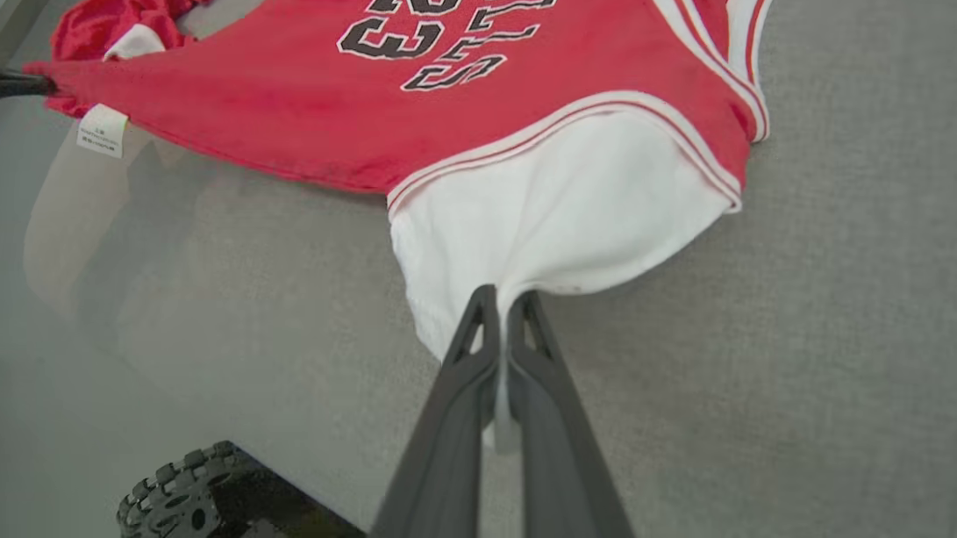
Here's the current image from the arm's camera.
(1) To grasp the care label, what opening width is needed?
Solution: 0.03 m
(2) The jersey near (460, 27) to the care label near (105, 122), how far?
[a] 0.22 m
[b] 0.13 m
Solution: a
